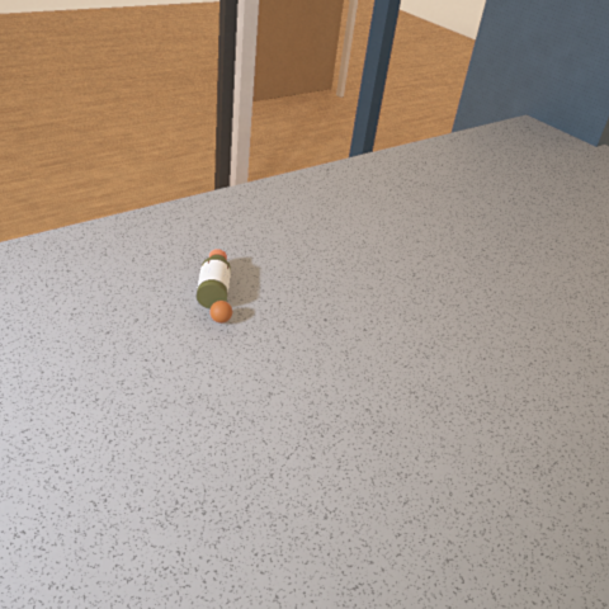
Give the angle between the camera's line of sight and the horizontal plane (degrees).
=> 38°
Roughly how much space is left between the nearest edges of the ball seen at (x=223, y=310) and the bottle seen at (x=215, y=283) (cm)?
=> 0.9 cm
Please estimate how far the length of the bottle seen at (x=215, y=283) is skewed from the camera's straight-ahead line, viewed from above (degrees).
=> 6°
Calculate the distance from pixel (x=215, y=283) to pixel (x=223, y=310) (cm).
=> 4.8 cm
